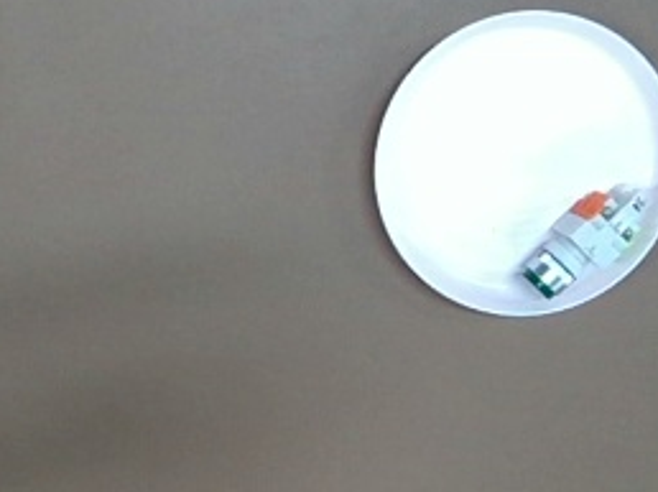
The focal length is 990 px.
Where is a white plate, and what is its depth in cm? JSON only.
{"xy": [534, 113], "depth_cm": 60.4}
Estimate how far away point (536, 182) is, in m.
0.611
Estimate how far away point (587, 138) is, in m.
0.606
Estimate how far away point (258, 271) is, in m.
0.630
